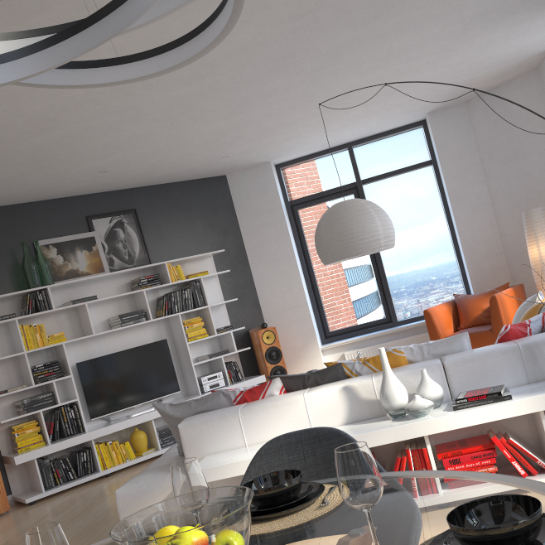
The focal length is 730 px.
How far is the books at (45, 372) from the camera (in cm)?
755.0
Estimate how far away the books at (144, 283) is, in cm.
831.4
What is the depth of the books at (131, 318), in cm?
813.4
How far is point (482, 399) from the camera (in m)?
3.92
